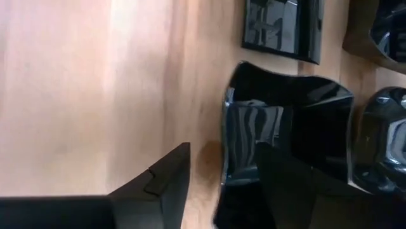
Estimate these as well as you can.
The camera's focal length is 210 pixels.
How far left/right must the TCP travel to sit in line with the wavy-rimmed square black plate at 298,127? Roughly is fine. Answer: 5 centimetres to the right
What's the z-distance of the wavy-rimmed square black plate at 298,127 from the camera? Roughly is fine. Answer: 14 centimetres
